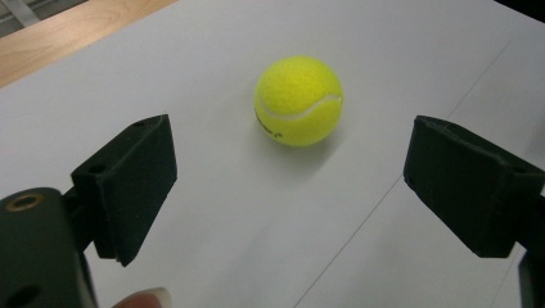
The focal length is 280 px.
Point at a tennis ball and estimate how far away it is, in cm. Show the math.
Location: (297, 96)
Edge pixels: (298, 55), (298, 145)
Apparent span = 145 - 55 = 90 px
Actual span ~ 6.2 cm
Depth = focal length * actual span / apparent span = 280 * 6.2 / 90 = 19.3 cm
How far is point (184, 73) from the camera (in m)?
0.26
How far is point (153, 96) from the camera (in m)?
0.25
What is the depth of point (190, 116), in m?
0.24
